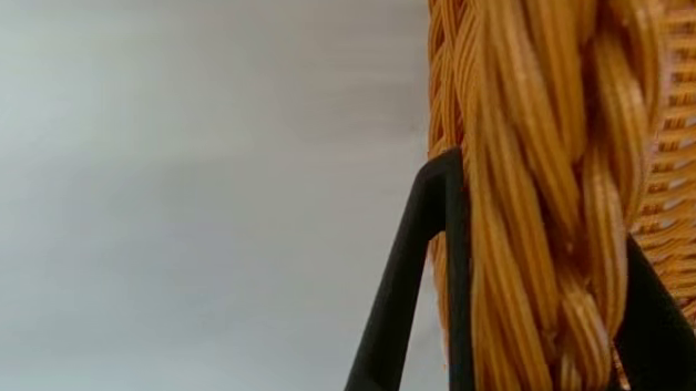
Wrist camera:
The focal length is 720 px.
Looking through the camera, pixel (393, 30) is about 7.5 in away.
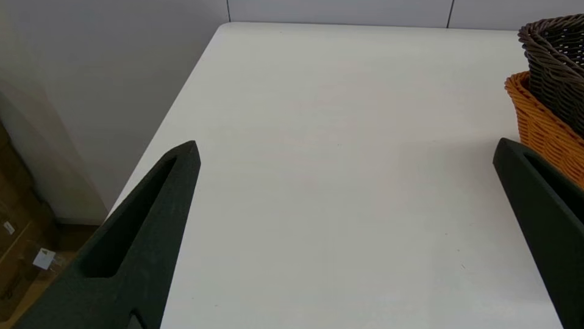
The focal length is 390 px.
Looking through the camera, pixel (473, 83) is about 22.3 in away.
